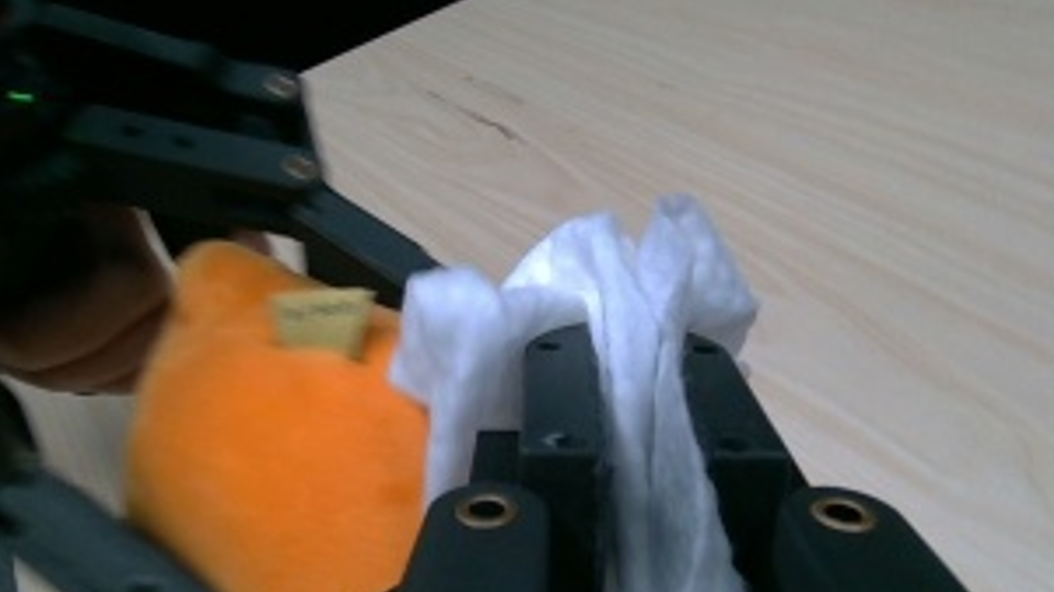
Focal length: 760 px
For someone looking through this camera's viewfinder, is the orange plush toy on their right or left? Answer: Left.
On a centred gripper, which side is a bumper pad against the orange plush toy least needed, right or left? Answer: Right.
